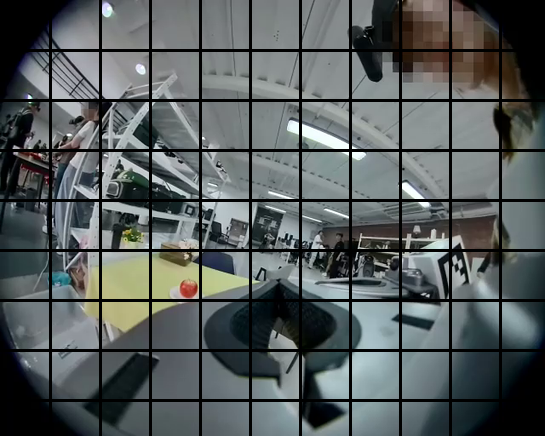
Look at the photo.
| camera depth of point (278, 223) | 5.48 meters |
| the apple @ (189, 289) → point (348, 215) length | 4.94 meters |
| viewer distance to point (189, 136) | 1.06 meters |
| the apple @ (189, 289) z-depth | 0.44 meters |
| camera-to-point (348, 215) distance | 4.31 meters |
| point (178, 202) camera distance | 1.34 meters |
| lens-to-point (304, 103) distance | 1.22 meters |
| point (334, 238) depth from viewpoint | 5.15 meters |
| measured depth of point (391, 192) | 2.65 meters |
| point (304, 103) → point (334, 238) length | 5.04 meters |
